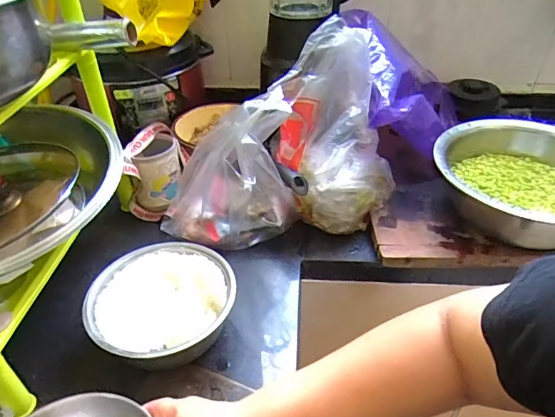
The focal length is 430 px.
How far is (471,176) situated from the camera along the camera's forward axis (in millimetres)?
761

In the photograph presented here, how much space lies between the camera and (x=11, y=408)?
18.98 inches

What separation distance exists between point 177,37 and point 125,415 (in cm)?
68.2

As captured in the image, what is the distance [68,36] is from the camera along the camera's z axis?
1.945 ft

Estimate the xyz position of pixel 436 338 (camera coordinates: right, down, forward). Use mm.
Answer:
(132, 108, 351)

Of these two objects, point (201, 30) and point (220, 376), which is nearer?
point (220, 376)

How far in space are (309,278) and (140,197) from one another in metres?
0.352

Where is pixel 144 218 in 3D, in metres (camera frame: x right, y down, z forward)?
(-0.252, 0.020, 0.814)

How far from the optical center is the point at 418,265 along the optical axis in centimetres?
67.5

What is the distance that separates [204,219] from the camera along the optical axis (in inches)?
27.59

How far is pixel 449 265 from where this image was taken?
2.217 ft

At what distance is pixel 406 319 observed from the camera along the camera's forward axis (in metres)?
0.379

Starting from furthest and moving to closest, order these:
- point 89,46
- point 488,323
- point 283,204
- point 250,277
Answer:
point 250,277 > point 283,204 > point 89,46 > point 488,323

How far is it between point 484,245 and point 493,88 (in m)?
0.576

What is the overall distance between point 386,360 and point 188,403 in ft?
0.622

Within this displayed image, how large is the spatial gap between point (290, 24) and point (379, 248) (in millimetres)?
495

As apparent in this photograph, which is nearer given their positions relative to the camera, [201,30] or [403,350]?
[403,350]

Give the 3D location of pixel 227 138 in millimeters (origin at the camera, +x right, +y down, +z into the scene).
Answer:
(-67, -94, 578)

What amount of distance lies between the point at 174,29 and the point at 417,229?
594mm

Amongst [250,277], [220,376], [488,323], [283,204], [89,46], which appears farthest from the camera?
[250,277]

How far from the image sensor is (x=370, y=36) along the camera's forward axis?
75.5 centimetres

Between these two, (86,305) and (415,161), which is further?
(415,161)

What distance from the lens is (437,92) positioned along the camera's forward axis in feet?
3.041
